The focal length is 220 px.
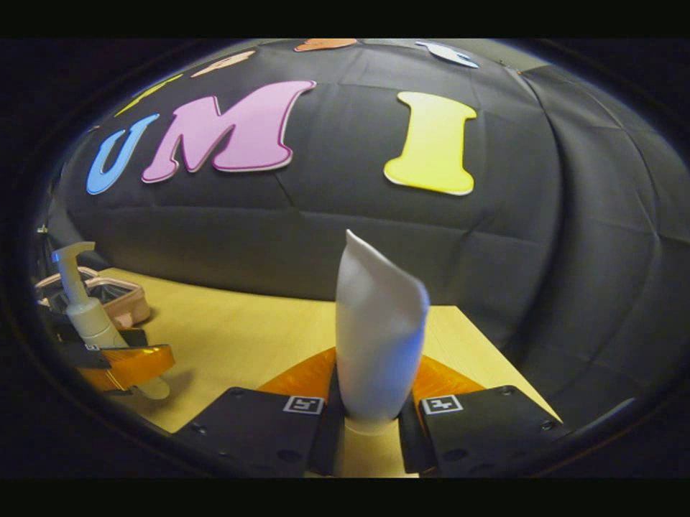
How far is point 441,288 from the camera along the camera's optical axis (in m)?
0.425

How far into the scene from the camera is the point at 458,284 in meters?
0.421

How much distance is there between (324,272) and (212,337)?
9.85 inches

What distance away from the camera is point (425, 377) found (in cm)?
8.9

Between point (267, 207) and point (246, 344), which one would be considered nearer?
point (246, 344)

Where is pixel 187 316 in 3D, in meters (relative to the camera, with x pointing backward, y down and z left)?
(-0.296, 0.108, 0.292)

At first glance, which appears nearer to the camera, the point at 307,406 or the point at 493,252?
the point at 307,406

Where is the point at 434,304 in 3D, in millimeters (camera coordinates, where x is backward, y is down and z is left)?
(-441, 112, -195)

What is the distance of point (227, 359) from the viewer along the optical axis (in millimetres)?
218

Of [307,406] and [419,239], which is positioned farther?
[419,239]

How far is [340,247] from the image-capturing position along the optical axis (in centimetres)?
39.7

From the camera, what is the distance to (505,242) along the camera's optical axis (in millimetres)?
388

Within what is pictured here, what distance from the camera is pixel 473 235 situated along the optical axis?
0.385m

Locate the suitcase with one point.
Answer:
(123,301)

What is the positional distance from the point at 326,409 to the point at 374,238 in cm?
34.8

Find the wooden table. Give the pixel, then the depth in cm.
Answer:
(246, 338), 27.5 cm

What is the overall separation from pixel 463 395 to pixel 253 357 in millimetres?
256

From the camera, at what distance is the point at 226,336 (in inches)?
10.60

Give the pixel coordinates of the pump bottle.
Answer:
[81,301]

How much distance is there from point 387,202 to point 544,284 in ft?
1.683
